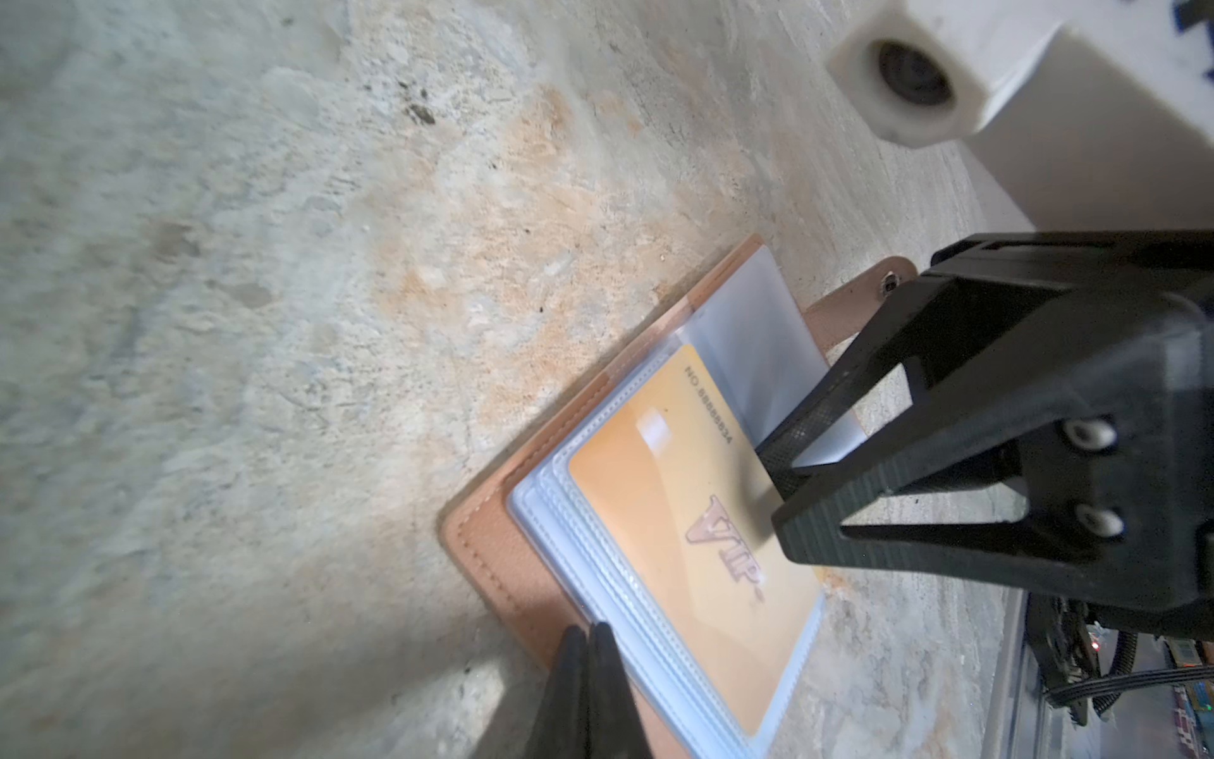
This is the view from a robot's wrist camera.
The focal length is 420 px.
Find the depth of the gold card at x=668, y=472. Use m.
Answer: 0.111m
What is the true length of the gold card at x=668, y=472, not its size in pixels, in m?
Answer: 0.087m
